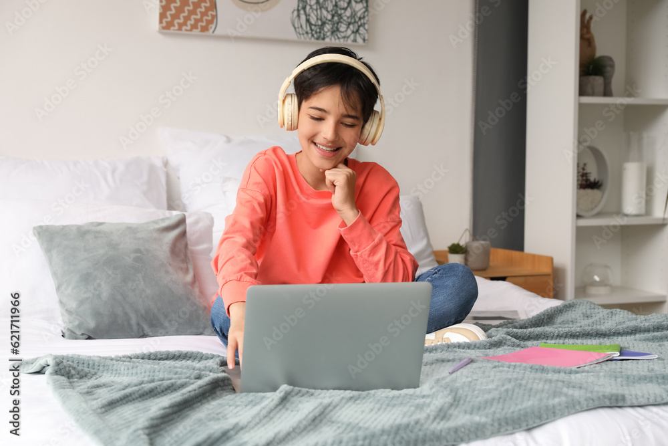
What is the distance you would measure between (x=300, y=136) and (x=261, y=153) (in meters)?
0.14

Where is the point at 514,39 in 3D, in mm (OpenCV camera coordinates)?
(830, -844, 2631)

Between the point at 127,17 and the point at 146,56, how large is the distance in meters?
0.15

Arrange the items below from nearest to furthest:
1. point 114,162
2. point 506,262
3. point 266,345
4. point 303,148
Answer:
point 266,345, point 303,148, point 114,162, point 506,262

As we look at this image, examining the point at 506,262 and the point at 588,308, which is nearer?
the point at 588,308

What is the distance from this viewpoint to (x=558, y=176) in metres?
2.41

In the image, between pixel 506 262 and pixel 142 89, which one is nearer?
pixel 142 89

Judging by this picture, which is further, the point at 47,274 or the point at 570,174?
the point at 570,174

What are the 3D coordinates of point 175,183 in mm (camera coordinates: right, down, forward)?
(-616, -153, 2217)

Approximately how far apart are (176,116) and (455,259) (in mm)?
1242

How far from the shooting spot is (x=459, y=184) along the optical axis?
8.56 feet

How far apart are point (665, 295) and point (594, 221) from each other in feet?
1.64

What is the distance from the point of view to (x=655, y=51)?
8.39 feet

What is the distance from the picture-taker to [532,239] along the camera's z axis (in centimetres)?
260

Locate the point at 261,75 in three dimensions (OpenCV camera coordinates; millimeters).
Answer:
(-294, -599, 2314)

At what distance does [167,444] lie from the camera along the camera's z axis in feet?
2.21

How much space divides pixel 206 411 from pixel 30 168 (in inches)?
56.7

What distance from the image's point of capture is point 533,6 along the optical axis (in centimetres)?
258

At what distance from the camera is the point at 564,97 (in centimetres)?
237

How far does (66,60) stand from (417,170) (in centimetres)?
146

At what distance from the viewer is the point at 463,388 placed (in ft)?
2.81

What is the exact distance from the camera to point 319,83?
124cm

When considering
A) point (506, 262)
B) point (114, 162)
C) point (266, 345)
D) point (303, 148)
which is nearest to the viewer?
point (266, 345)
